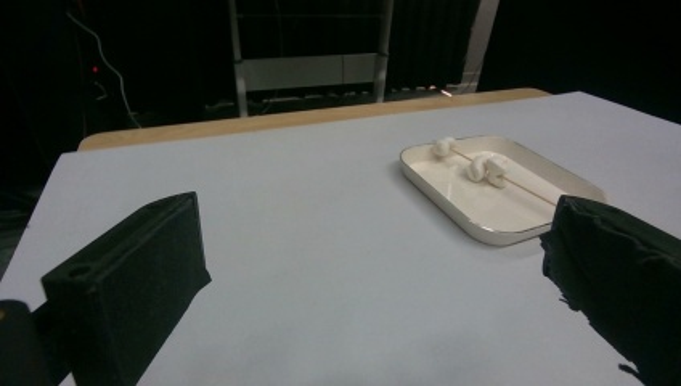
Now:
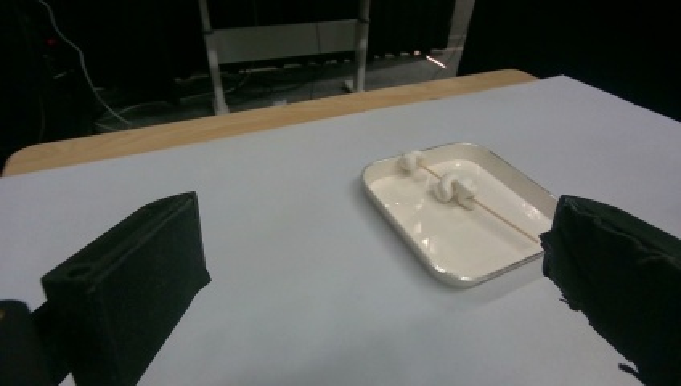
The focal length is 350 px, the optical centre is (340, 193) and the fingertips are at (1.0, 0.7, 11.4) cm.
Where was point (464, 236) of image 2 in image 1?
[497, 207]
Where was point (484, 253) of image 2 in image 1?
[518, 220]
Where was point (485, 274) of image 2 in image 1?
[522, 230]
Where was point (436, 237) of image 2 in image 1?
[471, 208]
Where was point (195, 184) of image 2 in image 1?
[237, 166]
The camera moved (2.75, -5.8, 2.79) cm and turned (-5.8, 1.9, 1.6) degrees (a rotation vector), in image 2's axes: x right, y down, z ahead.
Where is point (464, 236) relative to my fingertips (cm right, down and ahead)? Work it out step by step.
Match in image 1: (497, 207)
Lens distortion: small
Corrected for the turn = (497, 207) rotated by (5.8, -1.9, -1.6) degrees = (483, 167)
Shift in y = 167 - 236 = -69 px
Pixels from centre = 167 - 193 = -26 px
Depth = (focal length · move down - pixels from centre · move ahead) / shift = (350 · (-5.8) - (-26) · 2.79) / (-69) = (-2030 - (-72.54)) / (-69) = -1957.46 / (-69) = 28.4 cm
Right of the camera = (x - centre x) · depth / focal length = (464 - 340) · 28.4 / 350 = 10.1 cm
Down from the camera = (y - centre y) · depth / focal length = (236 - 193) · 28.4 / 350 = 3.5 cm
Offset = (right, down, depth) - fingertips = (10.1, 3.5, 28.4) - (1.0, 0.7, 11.4) = (9.1, 2.8, 17.0) cm
Would closing now pinch that exact spot? no
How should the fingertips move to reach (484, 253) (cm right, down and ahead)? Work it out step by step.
Match in image 1: (518, 220)
Lens distortion: small
Corrected for the turn = (518, 220) rotated by (5.8, -1.9, -1.6) degrees = (503, 180)
Shift in y = 180 - 253 = -73 px
Pixels from centre = 180 - 193 = -13 px
Depth = (focal length · move down - pixels from centre · move ahead) / shift = (350 · (-5.8) - (-13) · 2.79) / (-73) = (-2030 - (-36.27)) / (-73) = -1993.73 / (-73) = 27.3 cm
Right of the camera = (x - centre x) · depth / focal length = (484 - 340) · 27.3 / 350 = 11.2 cm
Down from the camera = (y - centre y) · depth / focal length = (253 - 193) · 27.3 / 350 = 4.7 cm
Offset = (right, down, depth) - fingertips = (11.2, 4.7, 27.3) - (1.0, 0.7, 11.4) = (10.2, 4.0, 15.9) cm
Would closing now pinch that exact spot? no
